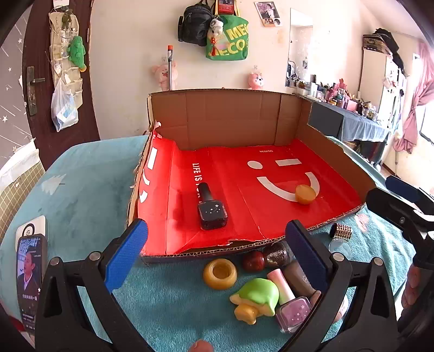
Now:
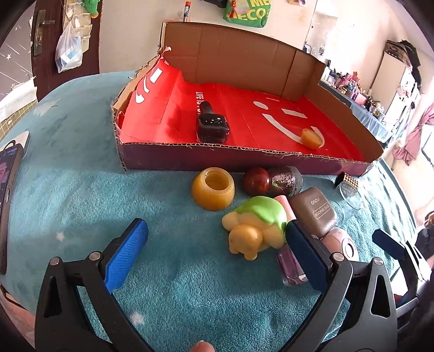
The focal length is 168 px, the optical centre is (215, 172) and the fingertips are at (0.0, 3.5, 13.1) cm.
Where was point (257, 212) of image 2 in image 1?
[252, 298]
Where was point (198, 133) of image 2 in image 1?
[201, 223]
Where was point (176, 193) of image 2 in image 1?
[192, 280]
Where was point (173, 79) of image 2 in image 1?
[168, 156]
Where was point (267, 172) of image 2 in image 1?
[262, 254]
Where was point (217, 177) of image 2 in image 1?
[222, 266]
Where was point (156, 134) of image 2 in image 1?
[166, 234]
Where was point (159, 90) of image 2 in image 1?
[158, 177]
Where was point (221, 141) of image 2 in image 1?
[222, 225]
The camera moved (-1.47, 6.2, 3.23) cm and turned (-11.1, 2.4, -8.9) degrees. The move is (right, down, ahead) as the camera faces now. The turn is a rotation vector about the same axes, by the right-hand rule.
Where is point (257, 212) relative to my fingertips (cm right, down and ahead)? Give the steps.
Match in image 1: (252, 298)
Lens distortion: too large to triangulate
Estimated depth ≈ 10.0 cm
Right of the camera = (x - centre x) × depth / focal length = (257 - 215) × 10.0 / 168 = 2.5 cm
Down from the camera = (y - centre y) × depth / focal length = (212 - 172) × 10.0 / 168 = 2.4 cm
From the fingertips = (right, down, depth) - fingertips = (2.5, 2.4, 10.0) - (0.0, 3.5, 13.1) = (2.5, -1.1, -3.1) cm
Between the fingers? no
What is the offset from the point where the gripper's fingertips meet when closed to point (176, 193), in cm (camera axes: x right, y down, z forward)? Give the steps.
Match in image 1: (192, 280)
Lens distortion: too large to triangulate
Estimated depth ≈ 13.6 cm
Right of the camera = (x - centre x) × depth / focal length = (176 - 215) × 13.6 / 168 = -3.2 cm
Down from the camera = (y - centre y) × depth / focal length = (193 - 172) × 13.6 / 168 = 1.7 cm
From the fingertips = (right, down, depth) - fingertips = (-3.2, 1.7, 13.6) - (0.0, 3.5, 13.1) = (-3.2, -1.8, 0.5) cm
Between the fingers? maybe
